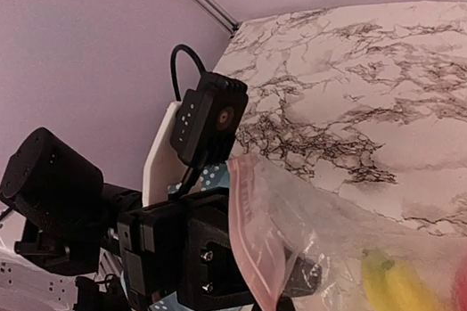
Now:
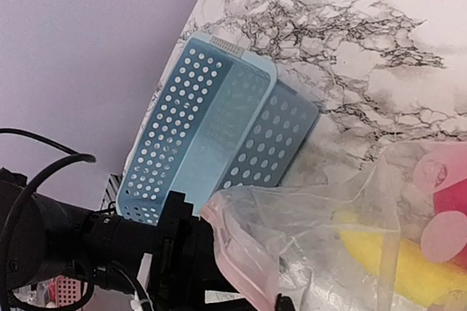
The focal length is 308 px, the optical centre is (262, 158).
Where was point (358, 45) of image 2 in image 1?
[332, 162]
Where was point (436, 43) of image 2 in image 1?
[391, 163]
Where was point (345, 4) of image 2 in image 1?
[323, 125]
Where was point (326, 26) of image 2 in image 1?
[307, 144]
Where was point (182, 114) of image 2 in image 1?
hidden
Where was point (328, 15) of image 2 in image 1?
[309, 134]
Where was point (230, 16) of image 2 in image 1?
hidden
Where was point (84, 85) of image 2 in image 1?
hidden
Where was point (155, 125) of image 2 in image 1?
hidden
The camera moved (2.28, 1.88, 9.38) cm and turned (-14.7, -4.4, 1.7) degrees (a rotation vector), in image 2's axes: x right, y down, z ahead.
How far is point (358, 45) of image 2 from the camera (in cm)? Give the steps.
Same point in image 1: (332, 162)
Lens distortion: too large to triangulate
Depth by eye ≈ 30.4 cm
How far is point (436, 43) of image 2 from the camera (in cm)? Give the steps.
Same point in image 1: (391, 163)
Lens distortion: too large to triangulate
Depth by eye ≈ 24.3 cm
